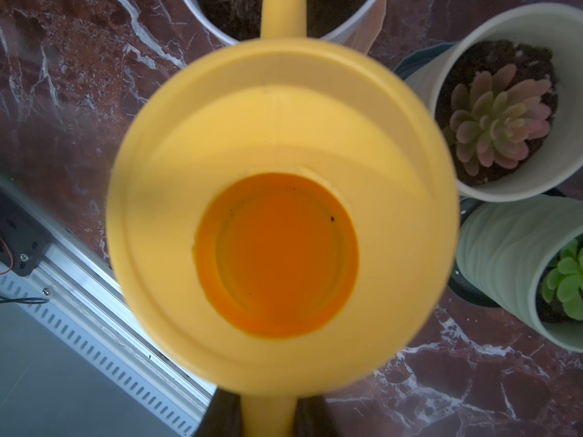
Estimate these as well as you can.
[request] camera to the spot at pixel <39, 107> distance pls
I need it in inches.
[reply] 9.7 in.
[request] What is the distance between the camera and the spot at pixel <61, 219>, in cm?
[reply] 27.5 cm.
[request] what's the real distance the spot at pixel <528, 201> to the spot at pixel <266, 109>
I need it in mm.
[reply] 269 mm.
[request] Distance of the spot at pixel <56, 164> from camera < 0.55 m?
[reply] Yes.
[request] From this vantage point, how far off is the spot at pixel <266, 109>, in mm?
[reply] 65 mm.
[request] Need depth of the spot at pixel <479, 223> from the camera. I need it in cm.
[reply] 25.4 cm.
